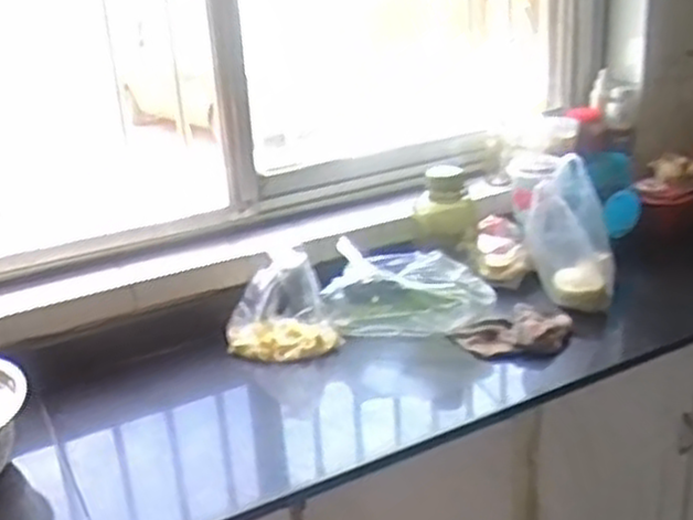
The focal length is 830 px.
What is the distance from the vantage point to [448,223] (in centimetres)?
141.5

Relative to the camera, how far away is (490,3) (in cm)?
195.2

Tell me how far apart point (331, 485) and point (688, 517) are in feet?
2.668

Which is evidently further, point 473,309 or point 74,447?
point 74,447

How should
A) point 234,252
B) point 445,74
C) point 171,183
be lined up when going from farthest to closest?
point 445,74 → point 171,183 → point 234,252

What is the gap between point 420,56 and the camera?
2.169 meters

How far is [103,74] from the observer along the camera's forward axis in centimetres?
152.7

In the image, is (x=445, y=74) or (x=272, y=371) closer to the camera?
(x=272, y=371)

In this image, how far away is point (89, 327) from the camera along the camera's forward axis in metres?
1.323

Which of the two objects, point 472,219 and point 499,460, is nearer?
point 499,460

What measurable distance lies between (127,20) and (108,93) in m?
0.141

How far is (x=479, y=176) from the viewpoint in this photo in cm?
169.2

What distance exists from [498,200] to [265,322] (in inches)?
22.20

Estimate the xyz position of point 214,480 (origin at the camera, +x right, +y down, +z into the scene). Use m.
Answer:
(-0.292, 0.488, 1.840)

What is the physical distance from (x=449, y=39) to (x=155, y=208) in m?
0.907

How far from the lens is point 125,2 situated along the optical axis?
147.4 centimetres

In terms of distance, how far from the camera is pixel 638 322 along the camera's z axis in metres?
1.850

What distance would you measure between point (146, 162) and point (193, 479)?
707mm

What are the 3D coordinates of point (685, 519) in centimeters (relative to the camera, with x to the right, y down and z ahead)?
(62.2, 47.5, 153.4)

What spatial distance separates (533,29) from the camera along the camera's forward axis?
1.857 meters

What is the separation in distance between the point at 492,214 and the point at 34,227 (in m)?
0.886

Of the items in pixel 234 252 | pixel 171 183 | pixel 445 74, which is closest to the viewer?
pixel 234 252

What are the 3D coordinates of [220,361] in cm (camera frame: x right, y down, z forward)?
(-20.3, 16.3, 133.6)
